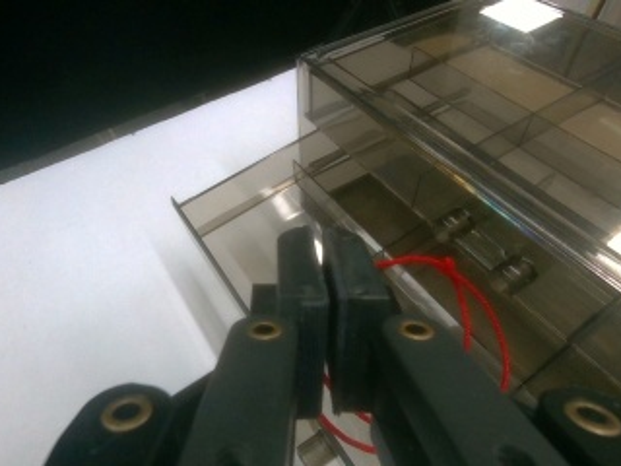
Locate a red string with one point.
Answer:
[460,292]

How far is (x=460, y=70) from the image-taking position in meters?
0.25

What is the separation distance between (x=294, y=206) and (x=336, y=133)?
0.265ft

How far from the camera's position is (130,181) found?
29.3cm

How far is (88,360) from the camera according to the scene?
21.1 centimetres

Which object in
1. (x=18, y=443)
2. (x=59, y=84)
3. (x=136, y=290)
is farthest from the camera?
(x=59, y=84)

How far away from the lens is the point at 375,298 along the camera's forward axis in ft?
0.25

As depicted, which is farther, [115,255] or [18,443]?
[115,255]

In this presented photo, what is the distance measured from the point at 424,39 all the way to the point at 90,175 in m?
0.24

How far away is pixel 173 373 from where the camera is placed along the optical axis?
208mm

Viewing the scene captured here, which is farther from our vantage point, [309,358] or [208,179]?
[208,179]

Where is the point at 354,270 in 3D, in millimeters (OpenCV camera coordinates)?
(8, 7, 85)

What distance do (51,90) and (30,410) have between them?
0.855ft

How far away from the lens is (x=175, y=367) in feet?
0.69

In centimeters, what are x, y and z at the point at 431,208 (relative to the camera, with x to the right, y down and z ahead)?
(4.7, -0.9, 16.8)

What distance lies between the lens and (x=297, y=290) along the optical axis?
80mm

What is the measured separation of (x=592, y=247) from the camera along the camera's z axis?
12.8cm

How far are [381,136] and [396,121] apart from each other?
0.01 meters
